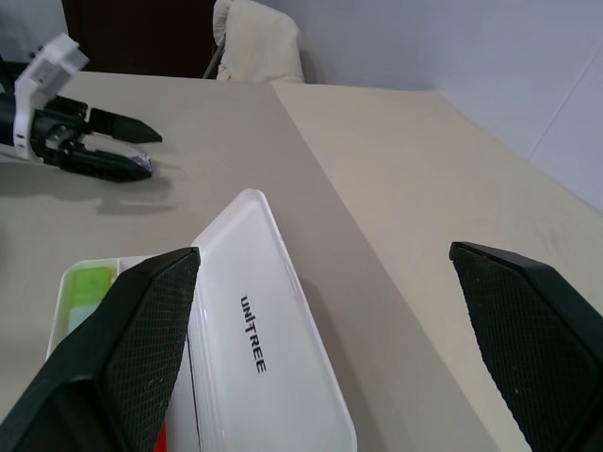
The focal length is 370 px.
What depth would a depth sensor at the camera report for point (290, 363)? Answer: 19.6 centimetres
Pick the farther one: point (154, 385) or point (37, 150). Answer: point (37, 150)
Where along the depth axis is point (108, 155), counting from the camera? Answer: 35.5 centimetres
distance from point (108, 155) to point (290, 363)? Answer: 27.6 centimetres
